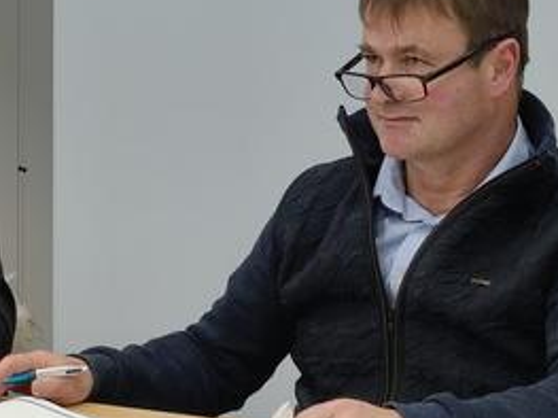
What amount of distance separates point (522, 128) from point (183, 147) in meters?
2.15

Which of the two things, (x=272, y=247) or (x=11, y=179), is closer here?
(x=272, y=247)

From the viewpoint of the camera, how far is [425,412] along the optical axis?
1.94m

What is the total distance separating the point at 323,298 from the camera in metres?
2.42

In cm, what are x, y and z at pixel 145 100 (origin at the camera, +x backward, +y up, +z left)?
(-450, 27, 33)

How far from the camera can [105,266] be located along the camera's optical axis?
4614 millimetres

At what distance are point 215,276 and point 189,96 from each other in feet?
1.47

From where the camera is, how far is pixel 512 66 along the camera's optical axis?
2.34m

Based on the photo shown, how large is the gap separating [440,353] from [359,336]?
0.40ft

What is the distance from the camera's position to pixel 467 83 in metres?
2.30

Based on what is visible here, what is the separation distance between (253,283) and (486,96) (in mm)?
416

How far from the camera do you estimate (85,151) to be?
458 centimetres

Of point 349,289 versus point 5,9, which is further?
point 5,9

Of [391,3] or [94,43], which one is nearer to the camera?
[391,3]

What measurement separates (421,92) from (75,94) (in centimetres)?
238

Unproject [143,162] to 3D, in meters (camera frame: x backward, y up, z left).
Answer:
(-4.53, 0.12, 0.33)

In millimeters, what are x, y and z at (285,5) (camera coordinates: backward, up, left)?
(-4336, 476, -14)

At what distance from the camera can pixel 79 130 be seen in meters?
4.57

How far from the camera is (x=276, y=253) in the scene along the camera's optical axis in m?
2.48

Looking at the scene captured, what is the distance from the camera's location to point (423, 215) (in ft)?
7.82

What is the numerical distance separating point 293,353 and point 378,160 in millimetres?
286
